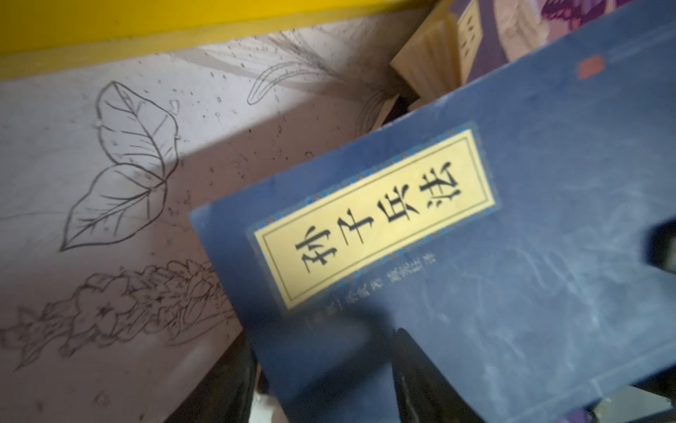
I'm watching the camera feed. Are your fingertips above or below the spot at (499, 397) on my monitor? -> above
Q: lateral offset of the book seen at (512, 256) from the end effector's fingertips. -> 7.7 cm right
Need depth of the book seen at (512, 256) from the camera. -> 9.6 cm
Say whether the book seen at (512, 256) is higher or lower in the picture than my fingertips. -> higher
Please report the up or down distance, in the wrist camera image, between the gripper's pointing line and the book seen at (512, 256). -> 2.8 cm up
